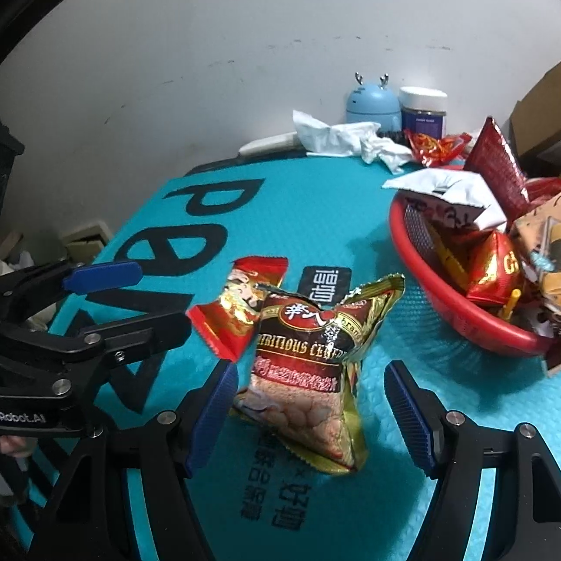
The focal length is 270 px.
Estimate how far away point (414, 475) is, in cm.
10.9
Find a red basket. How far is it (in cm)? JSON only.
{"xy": [468, 318], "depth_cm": 10.4}
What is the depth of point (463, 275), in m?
0.14
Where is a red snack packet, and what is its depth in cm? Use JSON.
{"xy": [238, 309], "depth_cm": 17.1}
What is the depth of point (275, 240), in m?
0.24
